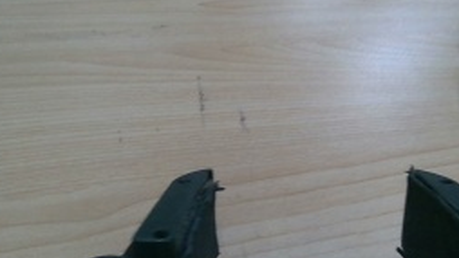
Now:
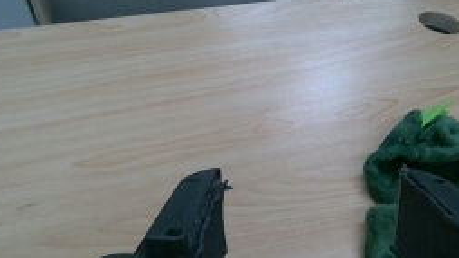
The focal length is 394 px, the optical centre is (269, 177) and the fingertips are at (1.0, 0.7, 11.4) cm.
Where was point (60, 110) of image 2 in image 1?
out of view
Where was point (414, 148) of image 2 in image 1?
out of view
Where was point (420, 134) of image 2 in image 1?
out of view
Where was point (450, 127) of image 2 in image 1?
out of view
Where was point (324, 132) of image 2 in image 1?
[431, 9]
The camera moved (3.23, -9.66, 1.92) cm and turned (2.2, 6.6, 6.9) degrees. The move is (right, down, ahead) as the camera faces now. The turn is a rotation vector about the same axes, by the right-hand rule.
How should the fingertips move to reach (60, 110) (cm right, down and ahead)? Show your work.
Same point in image 1: out of view, so can't triangulate
Depth by eye ≈ 28.9 cm
Right of the camera ≈ -15.5 cm
Down from the camera ≈ -4.9 cm
Offset = (right, down, depth) - fingertips = (-15.5, -4.9, 28.9) - (1.0, 0.7, 11.4) = (-16.5, -5.6, 17.5) cm
If I closed now, would that point be between the fingertips? no
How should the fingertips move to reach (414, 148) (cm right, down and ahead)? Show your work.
Same point in image 1: out of view, so can't triangulate
Depth by eye ≈ 25.9 cm
Right of the camera = (x - centre x) × depth / focal length = (414 - 269) × 25.9 / 394 = 9.5 cm
Down from the camera = (y - centre y) × depth / focal length = (148 - 177) × 25.9 / 394 = -1.9 cm
Offset = (right, down, depth) - fingertips = (9.5, -1.9, 25.9) - (1.0, 0.7, 11.4) = (8.5, -2.6, 14.5) cm
If I closed now, would that point be between the fingertips? no
